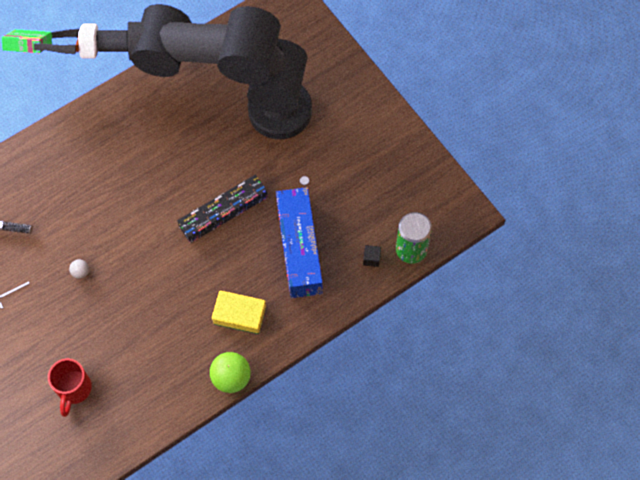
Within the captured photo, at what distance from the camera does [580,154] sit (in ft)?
10.981

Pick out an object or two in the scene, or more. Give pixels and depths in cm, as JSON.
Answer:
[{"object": "sponge", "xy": [239, 312], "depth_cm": 236.2}, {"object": "ball", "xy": [79, 269], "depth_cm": 240.2}]

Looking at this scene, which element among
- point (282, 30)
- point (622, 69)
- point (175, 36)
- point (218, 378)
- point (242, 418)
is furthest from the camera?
point (622, 69)

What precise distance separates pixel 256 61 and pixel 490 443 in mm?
1276

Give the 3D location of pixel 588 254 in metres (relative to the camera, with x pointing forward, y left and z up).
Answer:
(3.226, -0.743, -0.040)

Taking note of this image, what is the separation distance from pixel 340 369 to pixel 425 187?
0.769 meters

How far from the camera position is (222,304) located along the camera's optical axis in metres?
2.369

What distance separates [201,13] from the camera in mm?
3545

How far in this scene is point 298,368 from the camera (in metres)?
3.105

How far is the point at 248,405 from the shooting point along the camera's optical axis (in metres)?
3.067

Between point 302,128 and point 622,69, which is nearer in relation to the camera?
point 302,128

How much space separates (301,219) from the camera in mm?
2409

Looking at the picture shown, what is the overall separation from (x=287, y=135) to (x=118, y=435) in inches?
28.97

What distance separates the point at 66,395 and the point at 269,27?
2.718ft

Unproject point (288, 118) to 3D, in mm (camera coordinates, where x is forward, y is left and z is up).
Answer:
(2536, 69, 265)

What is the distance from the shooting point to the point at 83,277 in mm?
2418

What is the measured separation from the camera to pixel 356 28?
3519 mm

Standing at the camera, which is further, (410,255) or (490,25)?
(490,25)
